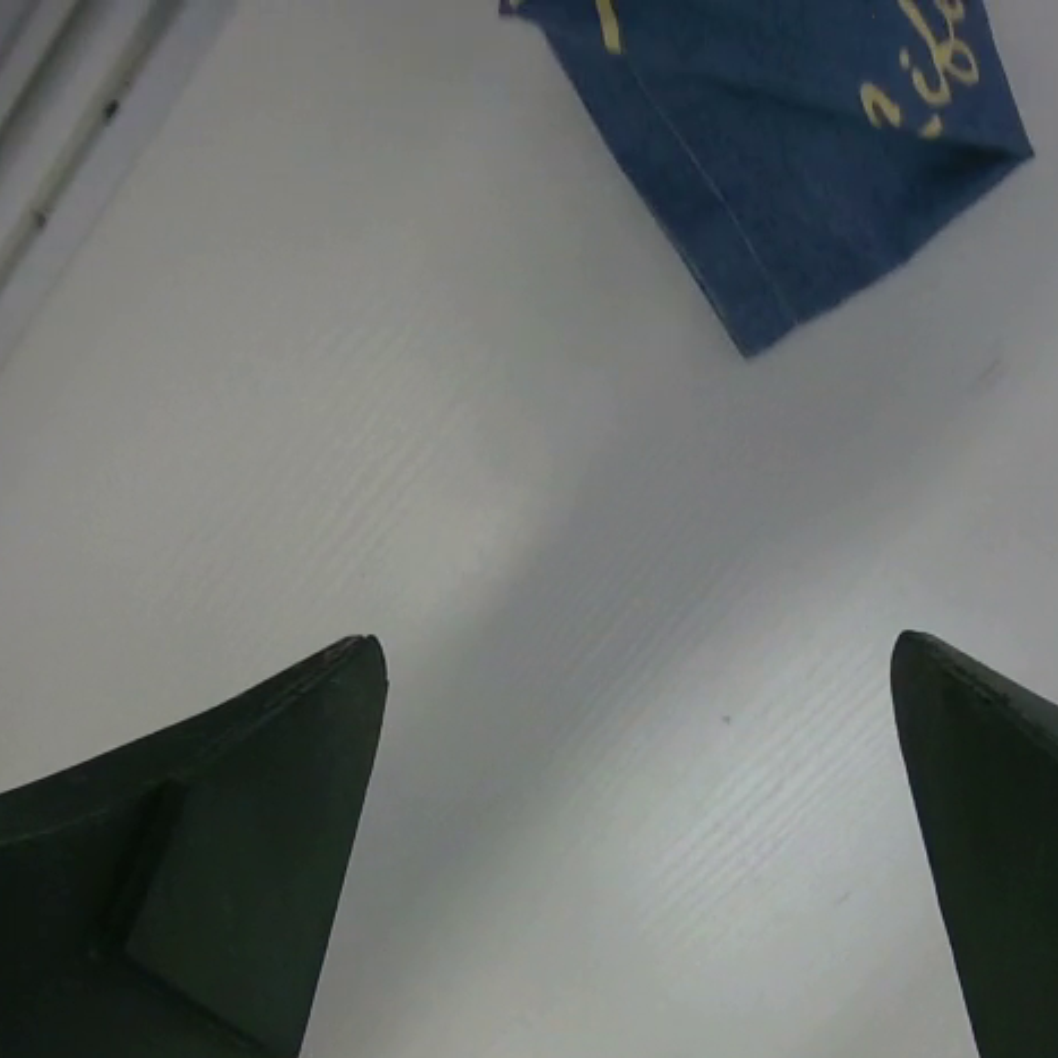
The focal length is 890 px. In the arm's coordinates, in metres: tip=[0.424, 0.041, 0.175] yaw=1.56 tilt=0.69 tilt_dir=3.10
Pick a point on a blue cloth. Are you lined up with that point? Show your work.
Blue cloth: pixel (803, 137)
Where the gripper would land if lowered straight down: (631, 524)
Error right in the picture ≈ 0.052 m
Error up in the picture ≈ 0.118 m
Picture right, in the arm's axes = (cos(yaw), sin(yaw)) = (cos(1.56), sin(1.56)) = (0.011, 1.000)
Picture up, in the arm's axes = (-sin(yaw), cos(yaw)) = (-1.000, 0.011)
Move = error right × picture right + error up × picture up = 0.052 × (0.011, 1.000) + 0.118 × (-1.000, 0.011) = (-0.117, 0.053) m
New position = tip + move = (0.424, 0.041) + (-0.117, 0.053) = (0.307, 0.094) m
Distance to move = √((-0.117)² + 0.053²) = 0.128 m
Lined up (within 0.02 m)? 0.128 ≥ 0.02, so no
